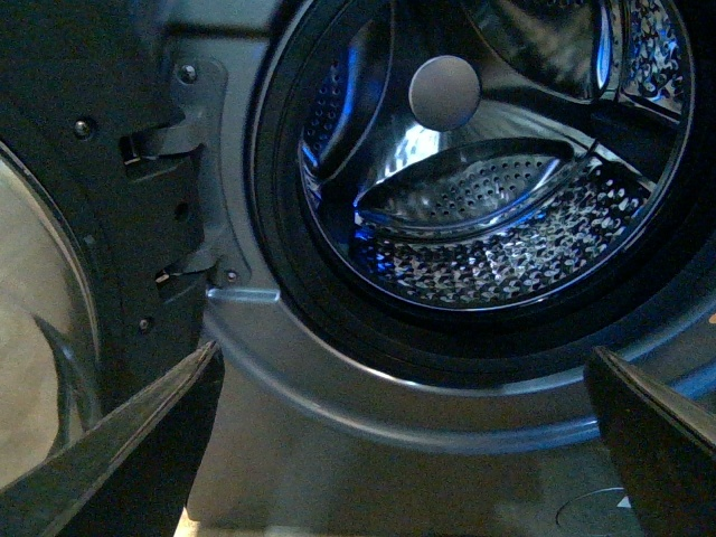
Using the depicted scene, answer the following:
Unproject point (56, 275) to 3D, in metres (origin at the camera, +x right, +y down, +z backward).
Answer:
(-0.138, 0.000, -0.203)

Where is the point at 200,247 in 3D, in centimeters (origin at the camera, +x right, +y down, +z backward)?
(-10.9, -1.9, -30.9)

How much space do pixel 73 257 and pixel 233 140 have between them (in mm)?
123

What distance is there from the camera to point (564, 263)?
628mm

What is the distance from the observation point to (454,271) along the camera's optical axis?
2.295 feet

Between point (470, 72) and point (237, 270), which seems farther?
point (470, 72)

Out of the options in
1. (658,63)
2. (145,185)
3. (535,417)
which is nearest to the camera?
(145,185)

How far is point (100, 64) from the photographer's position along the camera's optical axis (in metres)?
0.206

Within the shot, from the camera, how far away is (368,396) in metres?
0.406

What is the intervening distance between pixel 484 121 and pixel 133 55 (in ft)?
1.930

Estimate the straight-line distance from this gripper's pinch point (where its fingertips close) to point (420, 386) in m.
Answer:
0.308

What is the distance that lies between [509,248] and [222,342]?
50.0 cm

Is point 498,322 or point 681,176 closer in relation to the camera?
point 681,176

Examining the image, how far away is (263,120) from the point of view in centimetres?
28.1

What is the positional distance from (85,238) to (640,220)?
43.2cm

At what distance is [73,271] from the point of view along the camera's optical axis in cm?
21.1

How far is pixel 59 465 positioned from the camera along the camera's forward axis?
0.063 m

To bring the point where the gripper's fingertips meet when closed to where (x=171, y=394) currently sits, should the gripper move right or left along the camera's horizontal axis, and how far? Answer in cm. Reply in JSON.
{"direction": "left", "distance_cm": 4.3}

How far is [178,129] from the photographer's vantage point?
26.1 centimetres

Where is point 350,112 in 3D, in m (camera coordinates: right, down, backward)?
(-0.010, -0.251, -0.689)

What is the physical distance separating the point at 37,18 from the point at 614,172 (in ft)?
2.352

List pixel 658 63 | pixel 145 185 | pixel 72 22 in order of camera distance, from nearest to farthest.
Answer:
pixel 72 22 → pixel 145 185 → pixel 658 63

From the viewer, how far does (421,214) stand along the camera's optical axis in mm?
787

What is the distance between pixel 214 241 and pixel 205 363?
24.3cm

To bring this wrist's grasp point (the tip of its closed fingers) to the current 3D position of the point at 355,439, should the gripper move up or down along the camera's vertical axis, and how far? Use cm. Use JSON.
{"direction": "down", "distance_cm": 14.3}

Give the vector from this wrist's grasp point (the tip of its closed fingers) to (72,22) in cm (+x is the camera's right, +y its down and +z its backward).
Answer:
(-13.3, -12.7, -8.8)

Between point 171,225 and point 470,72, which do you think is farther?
point 470,72
